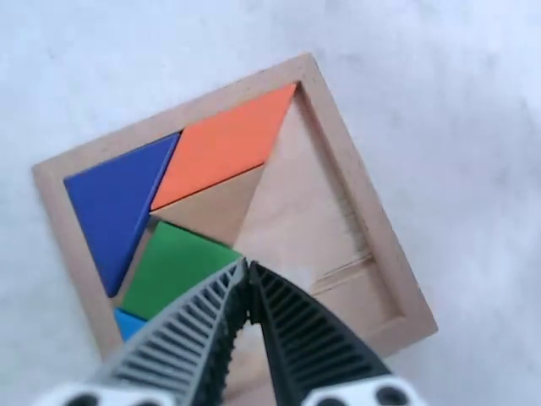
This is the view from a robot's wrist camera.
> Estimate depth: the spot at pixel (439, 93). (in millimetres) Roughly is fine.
Around 150 millimeters
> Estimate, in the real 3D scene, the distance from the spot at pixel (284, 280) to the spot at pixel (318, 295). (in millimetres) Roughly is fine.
Around 36 millimeters
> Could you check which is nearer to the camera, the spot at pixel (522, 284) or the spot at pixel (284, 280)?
The spot at pixel (284, 280)
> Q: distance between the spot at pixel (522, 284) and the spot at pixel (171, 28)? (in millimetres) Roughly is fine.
Around 167 millimeters
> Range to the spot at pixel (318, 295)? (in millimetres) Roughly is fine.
Around 144 millimeters
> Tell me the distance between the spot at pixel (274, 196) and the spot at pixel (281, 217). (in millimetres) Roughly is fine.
Around 8 millimeters
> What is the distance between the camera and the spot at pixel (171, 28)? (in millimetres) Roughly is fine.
Around 147 millimeters
